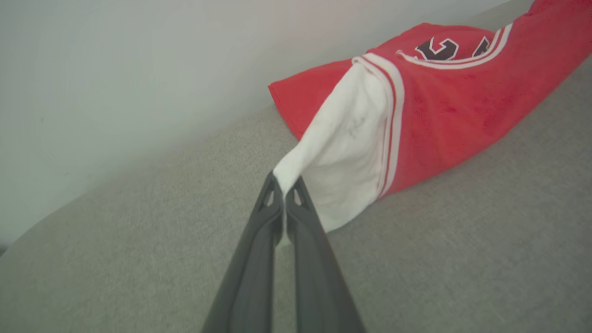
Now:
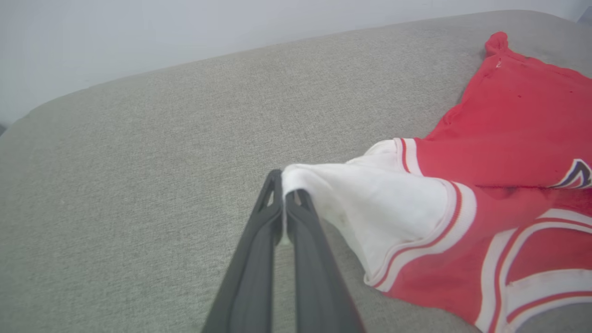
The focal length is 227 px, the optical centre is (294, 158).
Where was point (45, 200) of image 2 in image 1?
out of view
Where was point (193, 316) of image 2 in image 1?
out of view
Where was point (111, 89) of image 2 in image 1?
[107, 207]
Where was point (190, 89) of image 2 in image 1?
[222, 207]
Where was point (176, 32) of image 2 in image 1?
[174, 94]
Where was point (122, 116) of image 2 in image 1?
[133, 275]
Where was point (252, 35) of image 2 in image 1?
[265, 81]
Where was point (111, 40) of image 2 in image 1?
[96, 118]
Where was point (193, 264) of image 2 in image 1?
out of view
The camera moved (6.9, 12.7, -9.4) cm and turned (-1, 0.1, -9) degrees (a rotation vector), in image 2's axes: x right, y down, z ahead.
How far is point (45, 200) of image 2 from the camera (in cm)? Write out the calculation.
Match in image 1: out of view, so can't triangulate
Depth by eye ≈ 20.8 cm
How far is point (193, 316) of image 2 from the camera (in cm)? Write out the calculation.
Match in image 1: out of view, so can't triangulate
Depth by eye ≈ 14.6 cm
